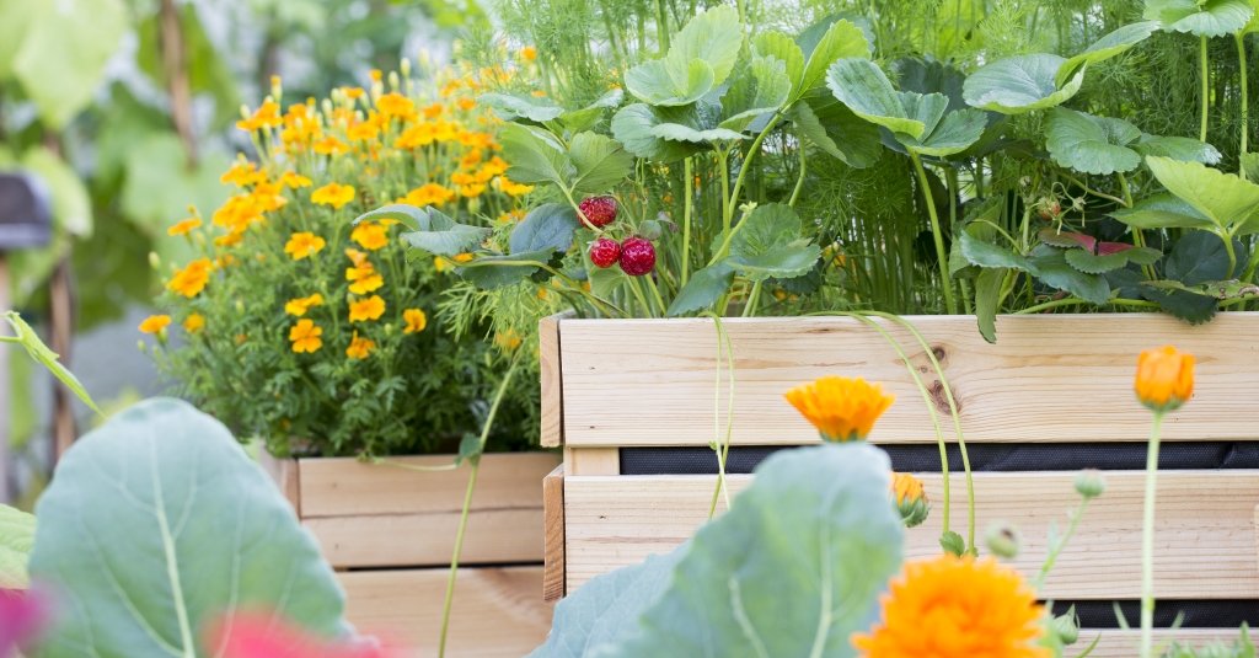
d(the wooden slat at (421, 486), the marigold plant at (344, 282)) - 0.21 meters
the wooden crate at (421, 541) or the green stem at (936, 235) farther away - The wooden crate
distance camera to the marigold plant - 1.54 meters
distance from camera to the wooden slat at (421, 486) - 1.48 meters
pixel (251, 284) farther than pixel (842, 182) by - 0.28 meters
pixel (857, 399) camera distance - 0.88 meters
